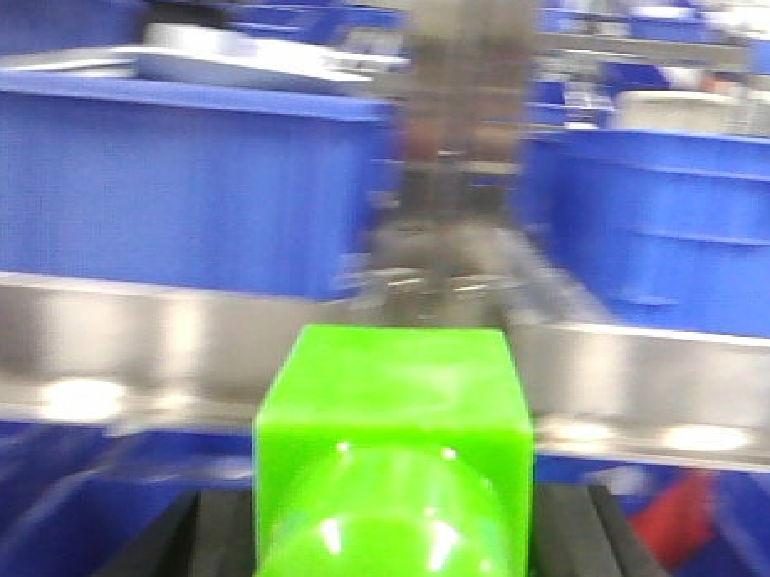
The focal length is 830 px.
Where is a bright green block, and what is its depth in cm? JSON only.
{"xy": [390, 443], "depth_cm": 9.3}
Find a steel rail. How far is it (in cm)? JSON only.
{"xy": [114, 344], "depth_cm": 61.2}
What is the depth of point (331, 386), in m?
0.103
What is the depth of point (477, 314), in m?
0.645
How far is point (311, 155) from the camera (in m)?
0.611
